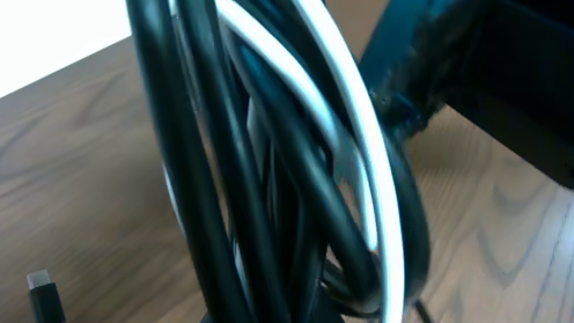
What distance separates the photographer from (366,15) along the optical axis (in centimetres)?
69.8

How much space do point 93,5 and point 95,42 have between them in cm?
5.1

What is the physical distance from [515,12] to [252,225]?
0.311 ft

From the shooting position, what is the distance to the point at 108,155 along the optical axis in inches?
15.77

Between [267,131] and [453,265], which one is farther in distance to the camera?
[453,265]

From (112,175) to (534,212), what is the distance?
0.462 metres

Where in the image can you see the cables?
(282, 142)

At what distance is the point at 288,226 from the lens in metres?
0.070

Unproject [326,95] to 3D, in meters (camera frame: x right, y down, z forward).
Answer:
(0.007, -0.012, 0.067)

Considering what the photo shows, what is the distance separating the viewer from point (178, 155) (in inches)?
2.06

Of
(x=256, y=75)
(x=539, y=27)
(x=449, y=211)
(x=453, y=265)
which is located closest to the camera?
(x=256, y=75)

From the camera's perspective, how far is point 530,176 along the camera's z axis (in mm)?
468

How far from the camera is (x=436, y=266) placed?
14.40 inches

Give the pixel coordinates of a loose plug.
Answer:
[41, 287]

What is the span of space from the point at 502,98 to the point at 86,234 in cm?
34.4

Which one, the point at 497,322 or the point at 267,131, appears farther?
the point at 497,322

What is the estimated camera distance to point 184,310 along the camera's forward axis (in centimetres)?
30.6

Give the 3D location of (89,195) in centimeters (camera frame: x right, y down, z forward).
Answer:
(-19.6, 3.3, 36.5)

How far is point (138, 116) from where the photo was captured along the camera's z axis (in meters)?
0.446
